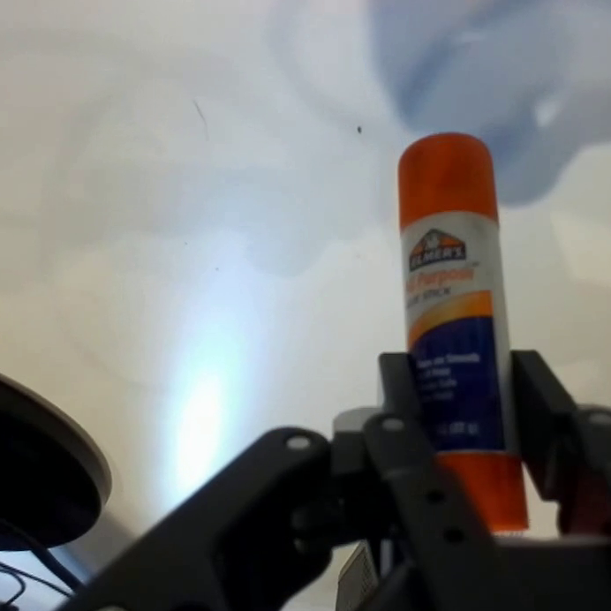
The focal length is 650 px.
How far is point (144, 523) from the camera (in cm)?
42.9
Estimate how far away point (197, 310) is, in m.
0.296
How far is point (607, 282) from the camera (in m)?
0.282
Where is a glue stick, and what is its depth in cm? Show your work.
Position in the image: (446, 175)
Endpoints: (408, 339), (507, 329)
Apparent size = √((507 − 408)² + (339 − 329)²) = 100 px
Real size ≈ 2.5 cm
Depth = focal length × real size ÷ apparent size = 650 × 2.5 ÷ 100 = 16.2 cm
